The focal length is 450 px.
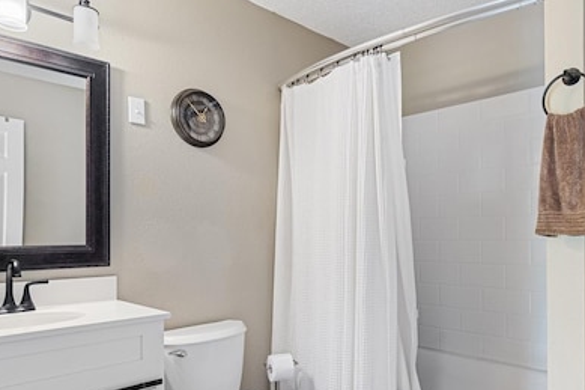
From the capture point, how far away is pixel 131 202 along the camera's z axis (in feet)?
7.05

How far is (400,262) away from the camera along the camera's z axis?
2.07 m

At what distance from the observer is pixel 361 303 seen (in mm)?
1966

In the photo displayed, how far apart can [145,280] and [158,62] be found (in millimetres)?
1021

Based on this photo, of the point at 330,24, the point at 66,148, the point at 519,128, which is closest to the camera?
the point at 66,148

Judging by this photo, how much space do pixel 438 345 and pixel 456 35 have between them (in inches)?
75.7

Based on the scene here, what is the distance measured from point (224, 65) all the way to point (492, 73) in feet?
4.94

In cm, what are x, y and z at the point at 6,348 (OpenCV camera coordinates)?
(-79, 44, 136)

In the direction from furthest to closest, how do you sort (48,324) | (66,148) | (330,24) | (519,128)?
(330,24), (519,128), (66,148), (48,324)

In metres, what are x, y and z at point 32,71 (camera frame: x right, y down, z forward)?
(-1.00, -0.47, 1.98)

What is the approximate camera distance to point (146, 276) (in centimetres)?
215

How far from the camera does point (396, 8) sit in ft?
8.58

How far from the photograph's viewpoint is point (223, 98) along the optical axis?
251 cm

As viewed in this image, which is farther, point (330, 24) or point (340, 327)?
point (330, 24)

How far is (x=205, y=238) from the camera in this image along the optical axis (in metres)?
2.36

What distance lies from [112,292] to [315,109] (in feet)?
4.28

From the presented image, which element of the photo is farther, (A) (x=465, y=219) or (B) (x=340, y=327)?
(A) (x=465, y=219)

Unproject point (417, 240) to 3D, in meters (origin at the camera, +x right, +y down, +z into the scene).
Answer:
(0.83, 0.30, 2.87)

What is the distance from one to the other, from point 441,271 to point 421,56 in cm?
142

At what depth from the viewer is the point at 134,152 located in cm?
218

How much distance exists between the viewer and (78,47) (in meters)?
2.03

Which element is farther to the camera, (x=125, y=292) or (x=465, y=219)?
(x=465, y=219)

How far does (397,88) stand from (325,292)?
1029 millimetres
